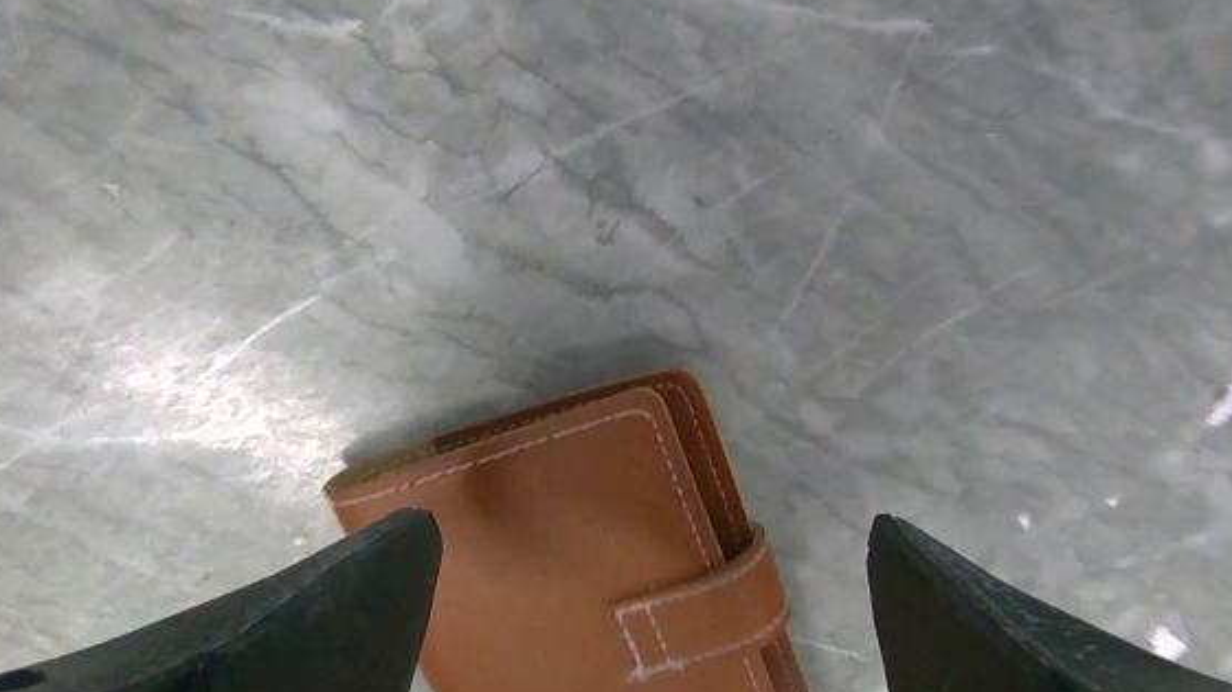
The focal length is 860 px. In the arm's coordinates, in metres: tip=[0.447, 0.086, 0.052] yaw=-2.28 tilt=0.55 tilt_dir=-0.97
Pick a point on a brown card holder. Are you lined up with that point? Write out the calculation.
Brown card holder: at (552, 556)
Going straight down, the gripper lands at: (676, 488)
Offset right in the picture ≈ -0.025 m
Offset up in the picture ≈ -0.015 m
Picture right, in the arm's axes = (cos(yaw), sin(yaw)) = (cos(-2.28), sin(-2.28)) = (-0.651, -0.759)
Picture up, in the arm's axes = (-sin(yaw), cos(yaw)) = (0.759, -0.651)
Move = offset right × picture right + offset up × picture up = -0.025 × (-0.651, -0.759) + (-0.015) × (0.759, -0.651) = (0.005, 0.029) m
Target = tip + move = (0.447, 0.086) + (0.005, 0.029) = (0.452, 0.115) m
Length of the move = √(0.005² + 0.029²) = 0.029 m
Lined up (within 0.02 m)? 0.029 ≥ 0.02, so no
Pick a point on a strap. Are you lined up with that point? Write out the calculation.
Strap: at (699, 627)
Going straight down, the gripper lands at: (676, 488)
Offset right in the picture ≈ 0.004 m
Offset up in the picture ≈ -0.032 m
Picture right, in the arm's axes = (cos(yaw), sin(yaw)) = (cos(-2.28), sin(-2.28)) = (-0.651, -0.759)
Picture up, in the arm's axes = (-sin(yaw), cos(yaw)) = (0.759, -0.651)
Move = offset right × picture right + offset up × picture up = 0.004 × (-0.651, -0.759) + (-0.032) × (0.759, -0.651) = (-0.027, 0.018) m
Target = tip + move = (0.447, 0.086) + (-0.027, 0.018) = (0.420, 0.104) m
Length of the move = √((-0.027)² + 0.018²) = 0.032 m
Lined up (within 0.02 m)? 0.032 ≥ 0.02, so no
